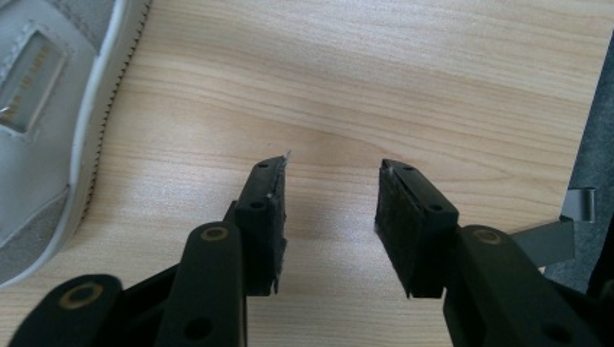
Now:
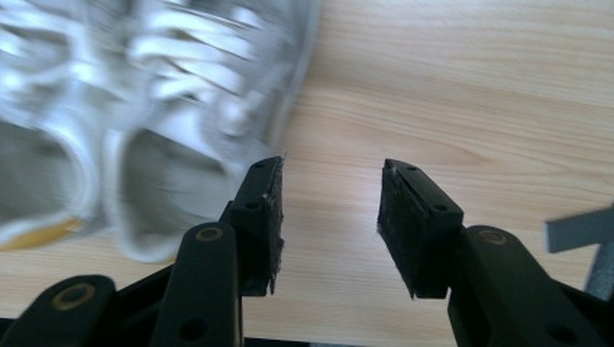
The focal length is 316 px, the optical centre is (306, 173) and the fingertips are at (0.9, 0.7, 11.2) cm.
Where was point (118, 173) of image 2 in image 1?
out of view
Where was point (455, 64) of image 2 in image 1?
[361, 30]
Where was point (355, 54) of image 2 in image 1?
[221, 8]
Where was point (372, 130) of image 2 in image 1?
[252, 119]
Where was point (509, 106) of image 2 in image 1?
[434, 90]
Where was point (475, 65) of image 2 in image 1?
[389, 33]
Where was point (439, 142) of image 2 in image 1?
[345, 137]
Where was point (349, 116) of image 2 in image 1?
[217, 98]
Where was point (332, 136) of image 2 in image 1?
[194, 126]
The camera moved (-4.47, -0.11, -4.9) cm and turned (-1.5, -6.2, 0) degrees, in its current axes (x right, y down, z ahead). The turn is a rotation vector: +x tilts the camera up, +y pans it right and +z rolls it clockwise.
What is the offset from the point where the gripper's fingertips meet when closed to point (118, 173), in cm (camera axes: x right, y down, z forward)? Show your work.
Same point in image 1: out of view, so can't triangulate
Estimated depth ≈ 14.8 cm
Right of the camera = (x - centre x) · depth / focal length = (118 - 306) · 14.8 / 316 = -8.8 cm
Down from the camera = (y - centre y) · depth / focal length = (173 - 173) · 14.8 / 316 = 0.0 cm
Offset = (right, down, depth) - fingertips = (-8.8, 0.0, 14.8) - (0.9, 0.7, 11.2) = (-9.7, -0.7, 3.6) cm
Between the fingers? no
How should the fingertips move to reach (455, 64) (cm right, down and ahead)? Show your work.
Same point in image 1: (361, 30)
Lens distortion: small
Corrected for the turn = (361, 30) rotated by (1.5, 6.2, 0) degrees = (398, 16)
Shift in x = 398 - 455 = -57 px
Pixels from centre = 398 - 306 = 92 px
Depth = (focal length · move right - pixels from centre · move ahead) / shift = (316 · (-4.47) - 92 · (-4.9)) / (-57) = (-1412.52 - (-450.8)) / (-57) = -961.72 / (-57) = 16.9 cm
Right of the camera = (x - centre x) · depth / focal length = (455 - 306) · 16.9 / 316 = 8.0 cm
Down from the camera = (y - centre y) · depth / focal length = (64 - 173) · 16.9 / 316 = -5.8 cm
Offset = (right, down, depth) - fingertips = (8.0, -5.8, 16.9) - (0.9, 0.7, 11.2) = (7.1, -6.5, 5.7) cm
Between the fingers? no
